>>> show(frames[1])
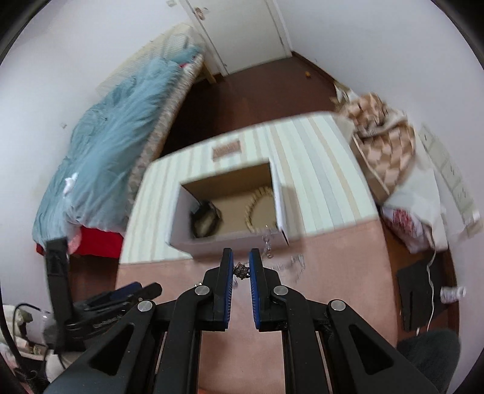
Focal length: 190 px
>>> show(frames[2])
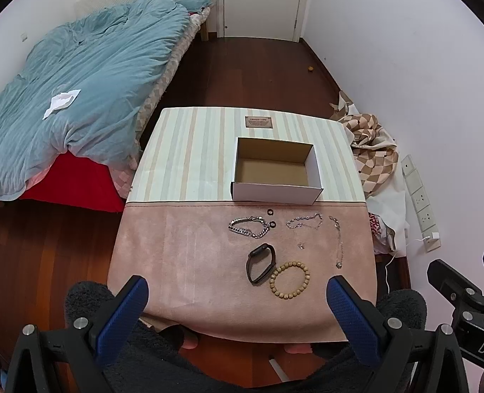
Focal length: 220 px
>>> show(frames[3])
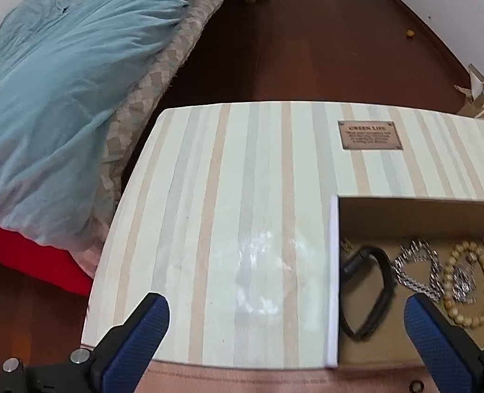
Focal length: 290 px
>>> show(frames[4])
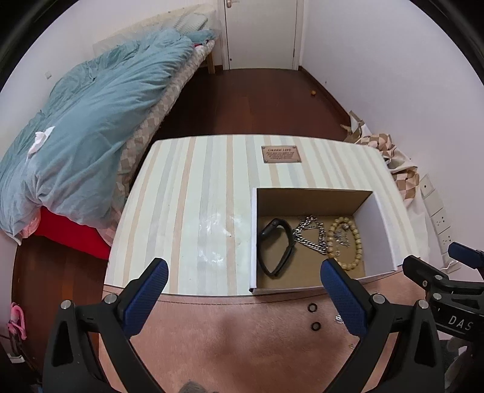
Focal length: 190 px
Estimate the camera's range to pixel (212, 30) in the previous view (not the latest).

~158.4cm

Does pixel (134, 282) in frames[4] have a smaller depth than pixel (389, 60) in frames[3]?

yes

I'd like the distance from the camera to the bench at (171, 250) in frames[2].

~40.6cm

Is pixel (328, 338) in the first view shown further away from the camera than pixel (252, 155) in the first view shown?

no

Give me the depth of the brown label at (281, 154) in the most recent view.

~35.6cm

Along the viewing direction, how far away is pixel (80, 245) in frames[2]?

~81.2cm

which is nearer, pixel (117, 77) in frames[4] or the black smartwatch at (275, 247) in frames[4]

the black smartwatch at (275, 247) in frames[4]

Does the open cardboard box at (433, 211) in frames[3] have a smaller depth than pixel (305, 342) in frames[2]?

yes

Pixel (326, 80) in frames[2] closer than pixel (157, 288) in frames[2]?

no

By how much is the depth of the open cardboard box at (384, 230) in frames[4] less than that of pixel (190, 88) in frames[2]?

122.4cm

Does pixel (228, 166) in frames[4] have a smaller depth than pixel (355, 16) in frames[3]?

yes

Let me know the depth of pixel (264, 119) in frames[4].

~117.6cm

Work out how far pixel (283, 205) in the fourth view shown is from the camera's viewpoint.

~25.6cm

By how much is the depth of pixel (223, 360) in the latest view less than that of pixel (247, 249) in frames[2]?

23.9cm

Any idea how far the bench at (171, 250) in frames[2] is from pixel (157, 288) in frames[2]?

~8.3cm

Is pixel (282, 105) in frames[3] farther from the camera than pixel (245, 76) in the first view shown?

no

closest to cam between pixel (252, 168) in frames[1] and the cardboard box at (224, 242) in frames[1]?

the cardboard box at (224, 242) in frames[1]

